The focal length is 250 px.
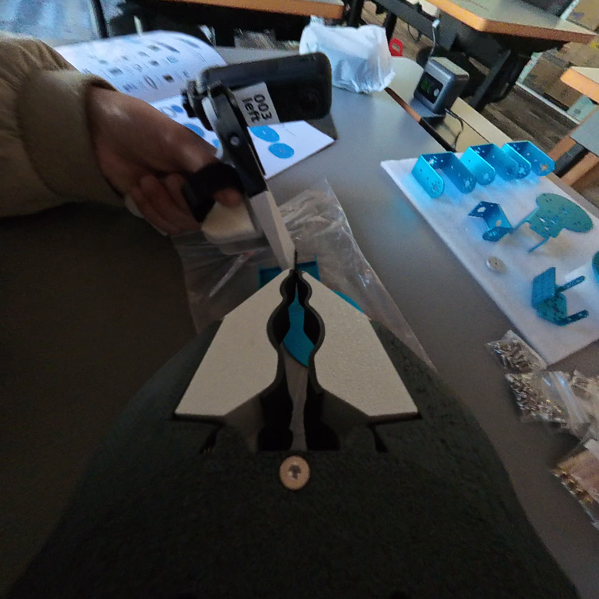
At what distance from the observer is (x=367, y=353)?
8.1cm

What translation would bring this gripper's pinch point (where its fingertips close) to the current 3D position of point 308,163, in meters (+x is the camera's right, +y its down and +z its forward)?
(0.013, -0.170, 0.189)

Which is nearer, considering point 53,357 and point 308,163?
point 53,357

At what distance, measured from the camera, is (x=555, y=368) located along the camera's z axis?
23.8cm

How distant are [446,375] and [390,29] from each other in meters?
2.57

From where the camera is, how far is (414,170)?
13.89 inches

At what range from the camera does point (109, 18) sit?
1.00 meters

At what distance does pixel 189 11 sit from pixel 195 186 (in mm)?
940

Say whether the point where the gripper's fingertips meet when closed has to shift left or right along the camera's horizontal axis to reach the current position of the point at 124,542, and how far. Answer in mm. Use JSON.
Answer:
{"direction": "left", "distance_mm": 28}

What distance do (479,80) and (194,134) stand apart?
7.073ft

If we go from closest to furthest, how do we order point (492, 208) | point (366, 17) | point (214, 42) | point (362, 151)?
point (492, 208), point (362, 151), point (214, 42), point (366, 17)

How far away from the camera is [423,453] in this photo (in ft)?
0.18

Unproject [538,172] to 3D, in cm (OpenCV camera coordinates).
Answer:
(38.7, -20.6, 40.6)

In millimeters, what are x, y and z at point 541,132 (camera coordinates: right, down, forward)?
(2400, -1658, 2493)

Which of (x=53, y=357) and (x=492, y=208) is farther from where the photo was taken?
(x=492, y=208)

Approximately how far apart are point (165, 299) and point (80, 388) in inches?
3.22

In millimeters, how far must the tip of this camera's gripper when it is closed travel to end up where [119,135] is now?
169

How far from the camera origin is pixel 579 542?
171mm

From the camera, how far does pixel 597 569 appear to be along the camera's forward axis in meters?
0.17

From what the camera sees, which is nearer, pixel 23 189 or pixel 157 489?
pixel 157 489

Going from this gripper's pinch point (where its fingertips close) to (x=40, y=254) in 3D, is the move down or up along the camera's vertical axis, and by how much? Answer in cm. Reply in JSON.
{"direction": "up", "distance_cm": 2.4}

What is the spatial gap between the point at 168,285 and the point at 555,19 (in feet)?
7.20

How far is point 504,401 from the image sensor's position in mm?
214

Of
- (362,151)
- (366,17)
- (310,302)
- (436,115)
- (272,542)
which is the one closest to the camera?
(272,542)

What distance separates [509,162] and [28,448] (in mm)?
605

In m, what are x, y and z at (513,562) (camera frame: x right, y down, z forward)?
(0.033, 0.041, 0.039)

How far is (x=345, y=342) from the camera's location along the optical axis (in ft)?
0.28
